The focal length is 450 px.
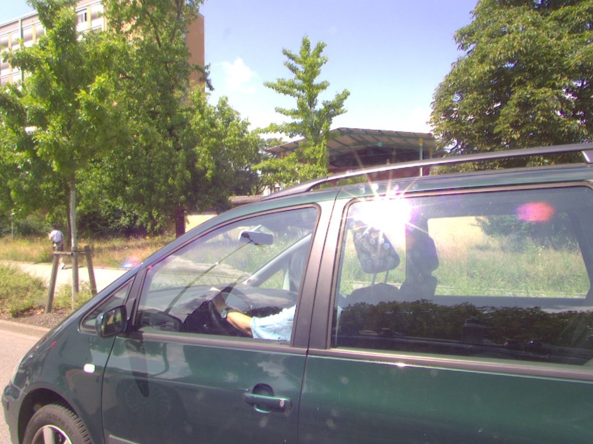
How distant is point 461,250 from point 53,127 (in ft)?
22.9

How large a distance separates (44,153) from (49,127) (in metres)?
0.55

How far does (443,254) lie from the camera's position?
1501mm

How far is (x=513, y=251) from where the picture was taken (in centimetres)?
137

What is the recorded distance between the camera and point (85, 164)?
809 cm

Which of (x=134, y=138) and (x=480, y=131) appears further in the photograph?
(x=480, y=131)

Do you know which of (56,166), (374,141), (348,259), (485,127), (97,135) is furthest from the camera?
(374,141)

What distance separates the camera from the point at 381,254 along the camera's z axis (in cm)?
163

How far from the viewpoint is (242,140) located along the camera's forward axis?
1767cm

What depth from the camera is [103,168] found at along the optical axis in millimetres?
19741

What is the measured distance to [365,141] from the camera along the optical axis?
1961 inches

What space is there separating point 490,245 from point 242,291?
2381 mm

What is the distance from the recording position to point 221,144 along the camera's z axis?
17848mm

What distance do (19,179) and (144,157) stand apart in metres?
4.90

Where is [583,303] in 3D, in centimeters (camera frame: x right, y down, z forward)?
(161, 44, 263)

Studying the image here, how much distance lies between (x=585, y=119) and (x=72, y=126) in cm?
1509

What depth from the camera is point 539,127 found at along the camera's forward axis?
500 inches

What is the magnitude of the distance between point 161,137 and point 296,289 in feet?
21.3

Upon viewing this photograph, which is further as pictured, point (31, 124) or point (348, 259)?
point (31, 124)

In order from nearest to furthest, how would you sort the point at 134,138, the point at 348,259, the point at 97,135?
1. the point at 348,259
2. the point at 97,135
3. the point at 134,138

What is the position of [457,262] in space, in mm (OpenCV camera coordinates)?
(512, 125, 1468)

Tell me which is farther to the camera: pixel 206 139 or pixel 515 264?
pixel 206 139

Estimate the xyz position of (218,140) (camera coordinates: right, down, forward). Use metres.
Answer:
(-3.23, -3.23, 18.32)
